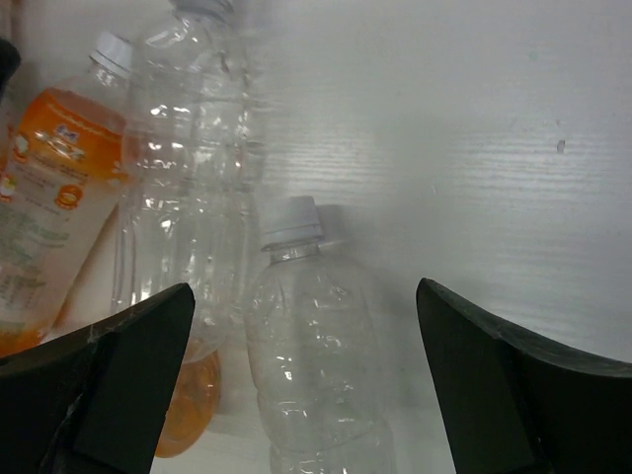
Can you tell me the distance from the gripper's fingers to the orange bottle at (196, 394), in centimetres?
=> The fingertips are 12.9 cm from the orange bottle at (196, 394).
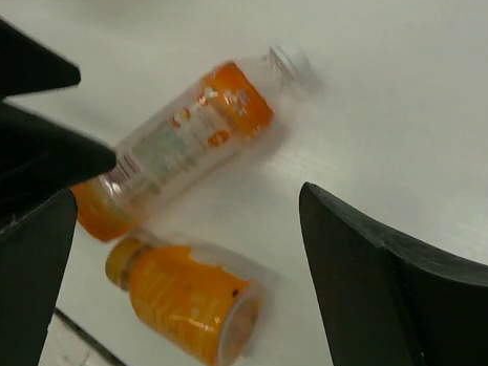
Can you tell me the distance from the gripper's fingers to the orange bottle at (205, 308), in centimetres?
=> The fingertips are 14.8 cm from the orange bottle at (205, 308).
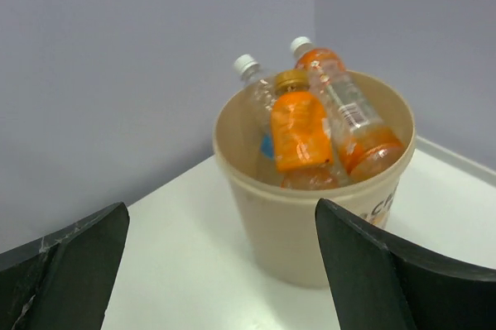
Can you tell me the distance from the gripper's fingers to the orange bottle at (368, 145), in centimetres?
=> The fingertips are 23.8 cm from the orange bottle at (368, 145).
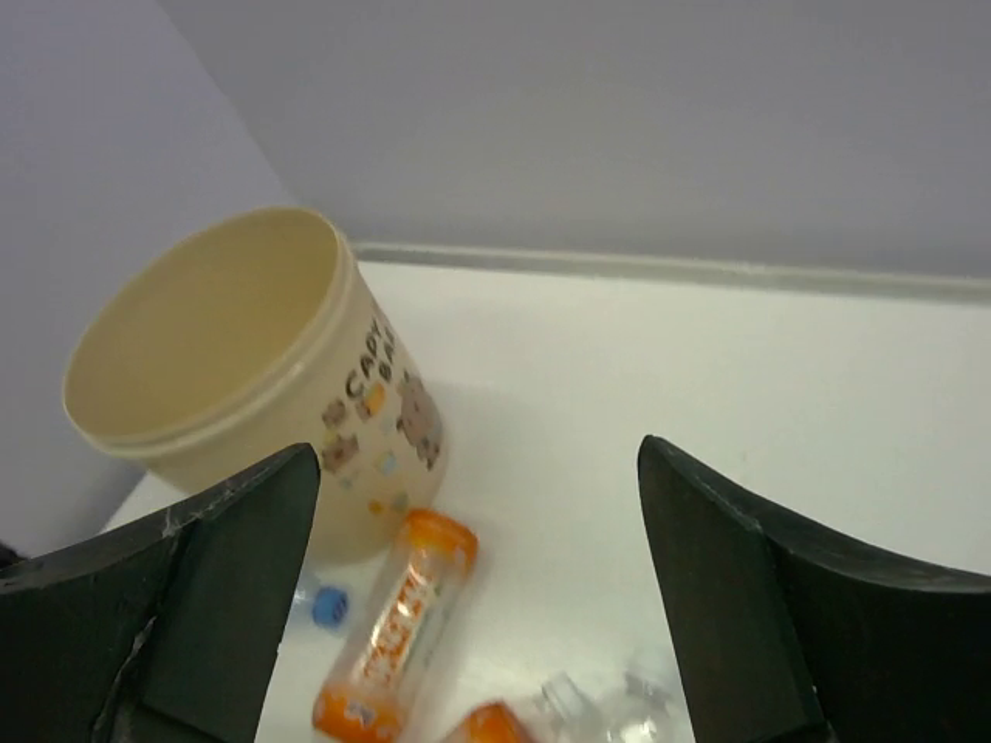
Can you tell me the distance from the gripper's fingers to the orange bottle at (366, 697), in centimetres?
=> The fingertips are 34.6 cm from the orange bottle at (366, 697).
